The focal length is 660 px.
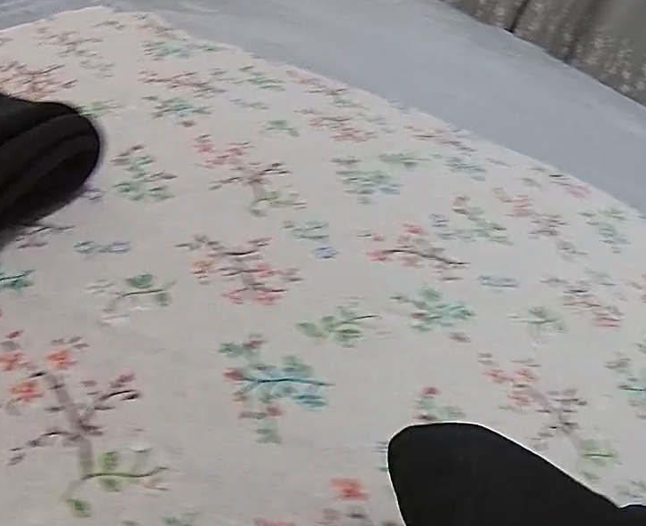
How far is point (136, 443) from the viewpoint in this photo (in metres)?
0.207

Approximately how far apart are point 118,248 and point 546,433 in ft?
0.685

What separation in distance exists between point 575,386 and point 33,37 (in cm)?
44.5

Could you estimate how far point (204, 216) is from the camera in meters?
0.329

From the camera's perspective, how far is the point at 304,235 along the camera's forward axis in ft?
1.120

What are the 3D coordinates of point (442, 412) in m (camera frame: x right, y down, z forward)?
(0.049, 0.061, 0.262)

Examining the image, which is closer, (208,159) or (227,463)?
(227,463)

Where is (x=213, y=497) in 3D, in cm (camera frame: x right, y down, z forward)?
(-3.7, 7.2, 19.8)

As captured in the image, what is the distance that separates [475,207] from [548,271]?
67 millimetres

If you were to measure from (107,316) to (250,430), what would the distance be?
0.250ft

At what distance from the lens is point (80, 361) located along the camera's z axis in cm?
22.9

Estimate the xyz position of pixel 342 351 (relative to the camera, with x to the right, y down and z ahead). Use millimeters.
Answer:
(8, 37, 276)

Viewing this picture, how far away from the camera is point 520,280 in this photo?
0.373 m

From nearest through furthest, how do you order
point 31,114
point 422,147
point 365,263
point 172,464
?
point 172,464 → point 31,114 → point 365,263 → point 422,147

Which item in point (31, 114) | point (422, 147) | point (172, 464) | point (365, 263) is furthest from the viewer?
point (422, 147)

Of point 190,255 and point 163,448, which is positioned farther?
point 190,255

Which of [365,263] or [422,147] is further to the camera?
[422,147]

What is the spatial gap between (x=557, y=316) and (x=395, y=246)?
100 millimetres

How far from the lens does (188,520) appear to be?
0.189 meters

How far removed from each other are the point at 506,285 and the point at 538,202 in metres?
0.144

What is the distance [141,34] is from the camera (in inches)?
20.24

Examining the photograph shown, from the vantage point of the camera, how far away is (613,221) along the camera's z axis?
1.685ft

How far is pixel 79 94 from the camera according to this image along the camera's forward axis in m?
0.391
